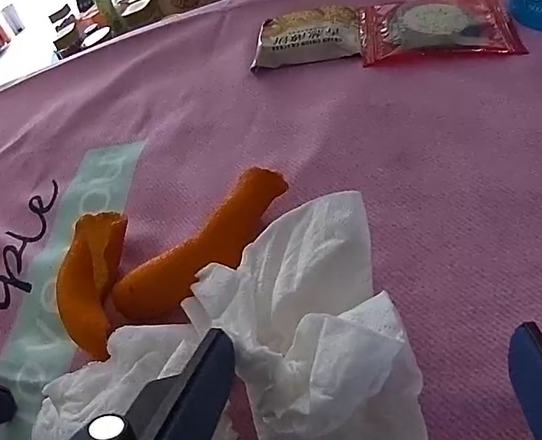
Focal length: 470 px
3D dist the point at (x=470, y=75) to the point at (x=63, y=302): 20.4 cm.
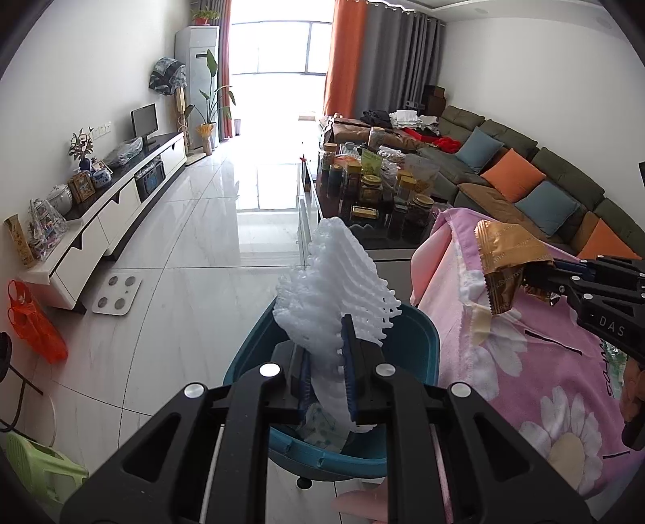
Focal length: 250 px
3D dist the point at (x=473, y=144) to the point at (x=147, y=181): 280.9 cm.
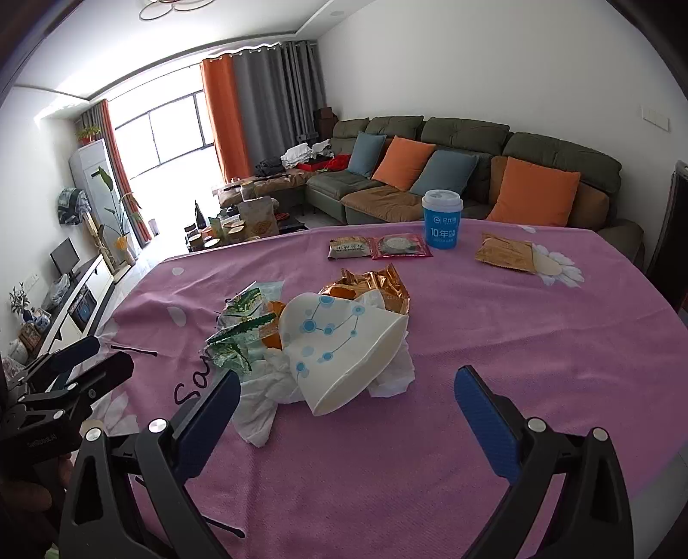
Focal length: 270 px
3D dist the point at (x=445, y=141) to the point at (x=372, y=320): 182.4 cm.
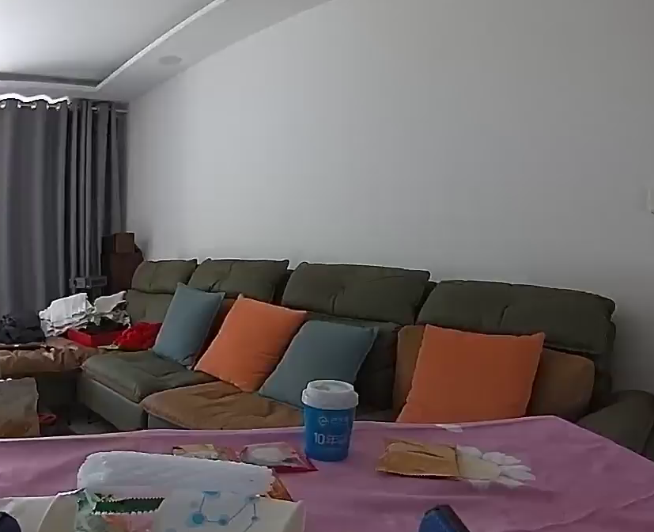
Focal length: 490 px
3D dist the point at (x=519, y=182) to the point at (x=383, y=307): 74.4 cm.
